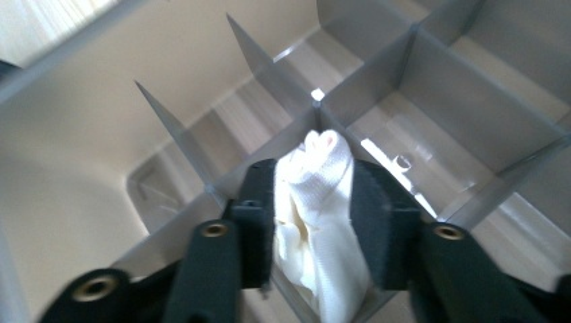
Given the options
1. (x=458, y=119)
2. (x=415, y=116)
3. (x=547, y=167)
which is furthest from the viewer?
(x=415, y=116)

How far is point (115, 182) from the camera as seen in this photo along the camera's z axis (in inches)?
7.10

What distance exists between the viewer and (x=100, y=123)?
151mm

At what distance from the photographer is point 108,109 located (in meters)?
0.148

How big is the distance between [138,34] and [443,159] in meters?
0.166

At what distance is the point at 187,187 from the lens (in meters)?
0.179

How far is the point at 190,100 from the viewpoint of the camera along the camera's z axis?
179mm

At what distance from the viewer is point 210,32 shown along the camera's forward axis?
154 millimetres

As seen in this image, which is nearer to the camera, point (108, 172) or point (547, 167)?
point (547, 167)

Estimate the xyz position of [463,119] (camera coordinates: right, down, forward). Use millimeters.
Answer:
(90, -22, 146)

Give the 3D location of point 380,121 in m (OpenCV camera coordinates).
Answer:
(0.056, -0.024, 0.172)

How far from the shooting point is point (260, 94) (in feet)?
0.628

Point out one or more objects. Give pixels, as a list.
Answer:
- white cloth (317, 202)

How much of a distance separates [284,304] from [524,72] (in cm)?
18.6

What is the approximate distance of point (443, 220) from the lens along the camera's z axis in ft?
0.487

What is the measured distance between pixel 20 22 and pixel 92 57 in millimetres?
213

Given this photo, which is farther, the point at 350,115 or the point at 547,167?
the point at 350,115

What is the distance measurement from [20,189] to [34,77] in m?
0.046
